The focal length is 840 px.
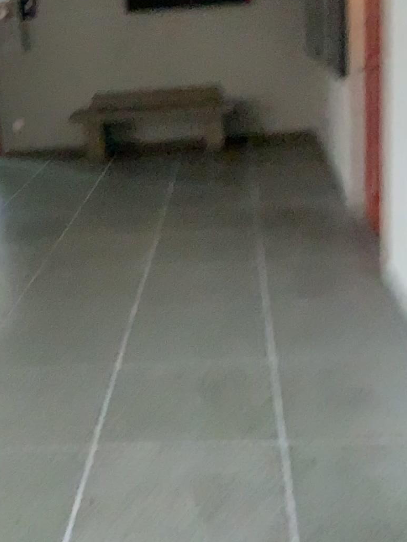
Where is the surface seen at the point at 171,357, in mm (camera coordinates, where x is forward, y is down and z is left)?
(3636, 375, 140)

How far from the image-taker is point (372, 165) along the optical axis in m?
4.89

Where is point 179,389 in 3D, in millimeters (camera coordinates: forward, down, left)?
(3367, 472, 98)

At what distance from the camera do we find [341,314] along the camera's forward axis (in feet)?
13.1

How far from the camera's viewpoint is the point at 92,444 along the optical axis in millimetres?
3019

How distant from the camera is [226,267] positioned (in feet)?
15.4

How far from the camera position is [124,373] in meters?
3.52

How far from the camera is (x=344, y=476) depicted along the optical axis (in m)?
2.75

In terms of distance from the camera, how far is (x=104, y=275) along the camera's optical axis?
4700mm

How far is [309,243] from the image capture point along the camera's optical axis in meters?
5.03

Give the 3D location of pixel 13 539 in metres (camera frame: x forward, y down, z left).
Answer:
(2.55, 0.81, 0.58)

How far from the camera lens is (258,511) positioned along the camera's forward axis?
261cm
